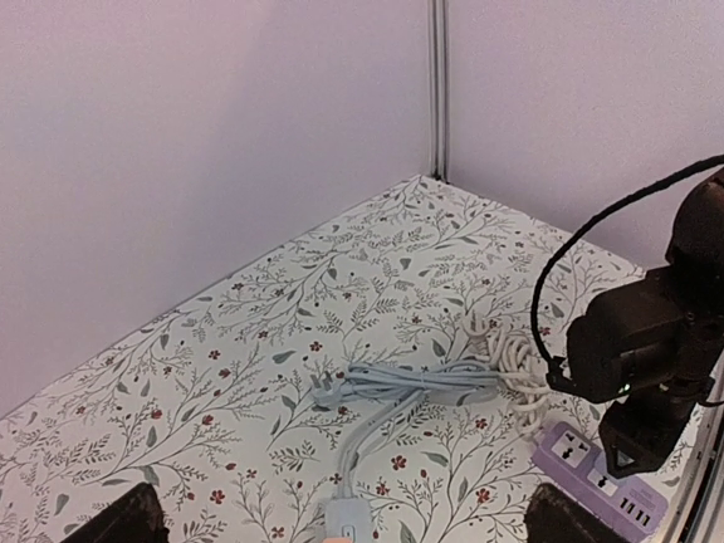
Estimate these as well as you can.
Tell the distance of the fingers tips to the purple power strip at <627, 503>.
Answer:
Approx. 39.1 centimetres
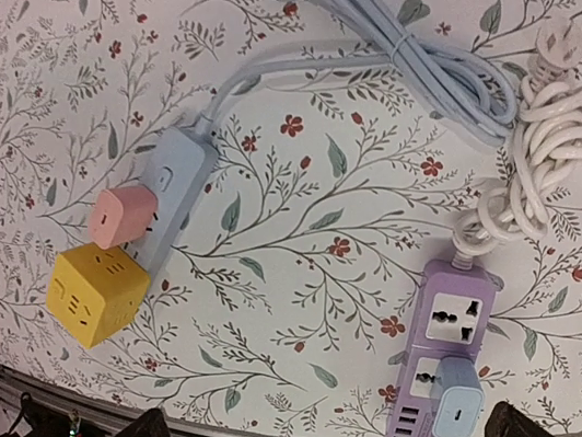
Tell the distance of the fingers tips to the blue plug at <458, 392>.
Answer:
Approx. 14.3 centimetres
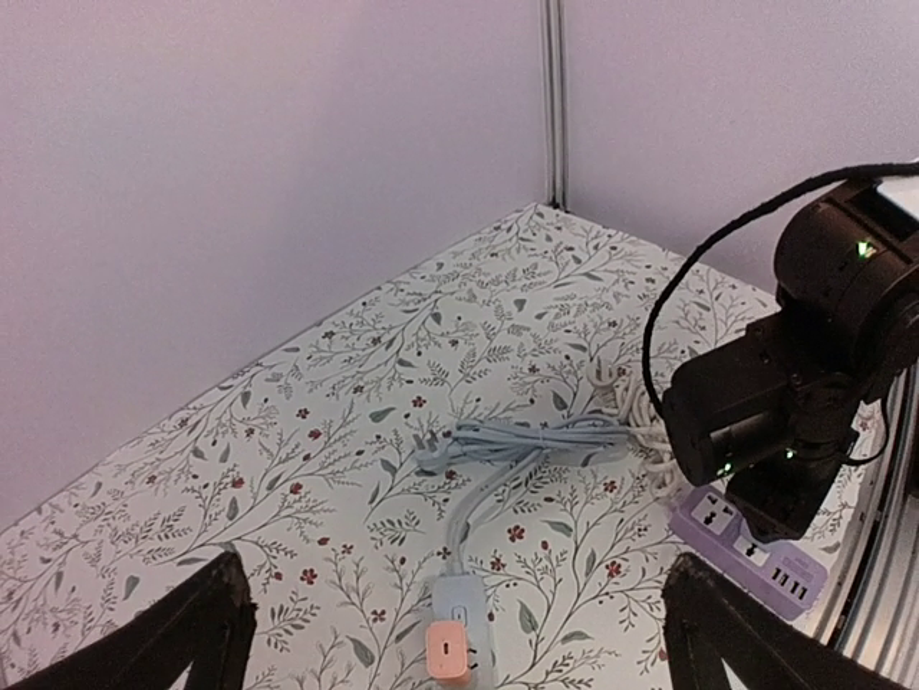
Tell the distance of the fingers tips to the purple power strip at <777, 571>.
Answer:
Approx. 38.6 centimetres
